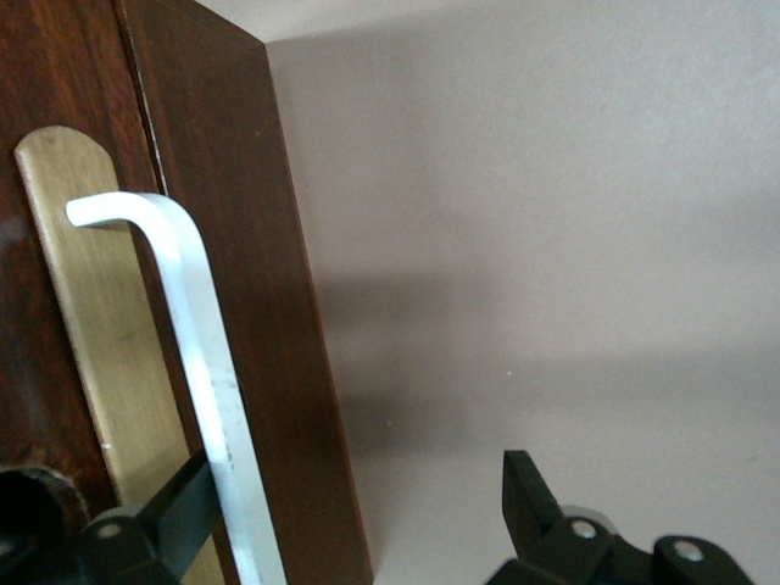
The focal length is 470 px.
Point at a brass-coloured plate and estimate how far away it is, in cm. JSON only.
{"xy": [92, 354], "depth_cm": 13.0}
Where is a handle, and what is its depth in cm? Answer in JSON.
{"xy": [201, 367], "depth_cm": 12.5}
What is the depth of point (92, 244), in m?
0.135
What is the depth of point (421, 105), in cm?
25.4
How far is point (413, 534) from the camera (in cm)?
30.5
